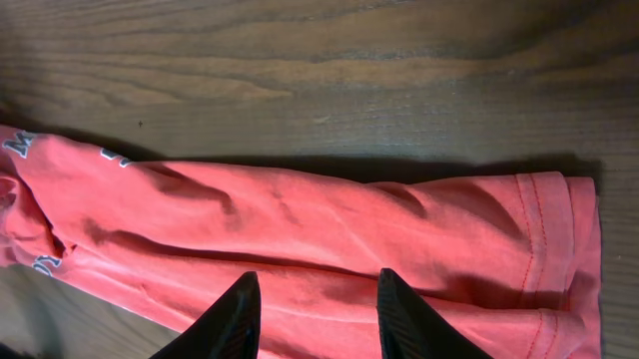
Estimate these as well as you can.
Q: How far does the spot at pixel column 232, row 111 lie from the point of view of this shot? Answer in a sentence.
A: From where the picture was taken, the spot at pixel column 232, row 111 is about 24.6 cm away.
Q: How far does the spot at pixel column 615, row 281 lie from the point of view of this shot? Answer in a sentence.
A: From where the picture was taken, the spot at pixel column 615, row 281 is about 16.0 cm away.
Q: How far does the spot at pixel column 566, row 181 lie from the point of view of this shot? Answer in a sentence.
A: From where the picture was taken, the spot at pixel column 566, row 181 is about 15.4 cm away.
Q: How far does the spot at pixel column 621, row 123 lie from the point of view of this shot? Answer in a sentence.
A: From where the picture was taken, the spot at pixel column 621, row 123 is about 14.9 cm away.
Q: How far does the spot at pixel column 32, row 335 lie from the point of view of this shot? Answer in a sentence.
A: From where the picture was taken, the spot at pixel column 32, row 335 is about 48.1 cm away.
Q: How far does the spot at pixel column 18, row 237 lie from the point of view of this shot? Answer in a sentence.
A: From where the picture was taken, the spot at pixel column 18, row 237 is about 38.4 cm away.
